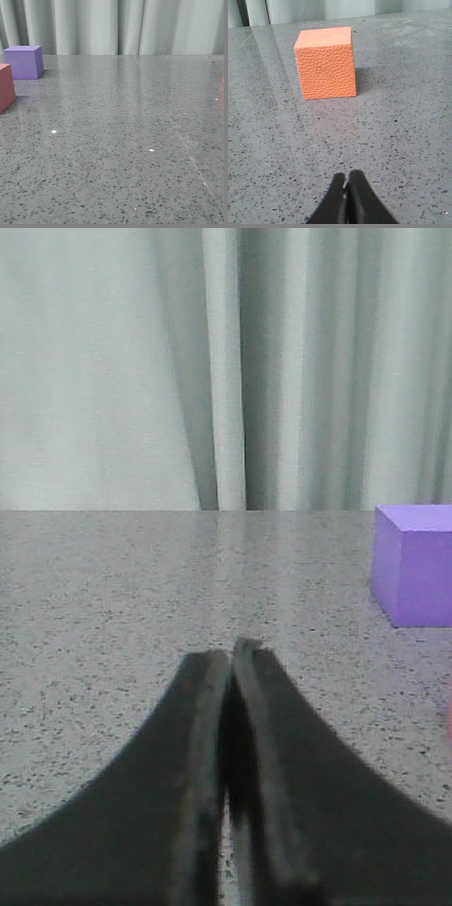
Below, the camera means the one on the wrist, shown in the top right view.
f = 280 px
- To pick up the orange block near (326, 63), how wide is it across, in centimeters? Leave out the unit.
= 5.9
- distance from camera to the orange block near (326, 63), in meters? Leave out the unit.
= 0.292
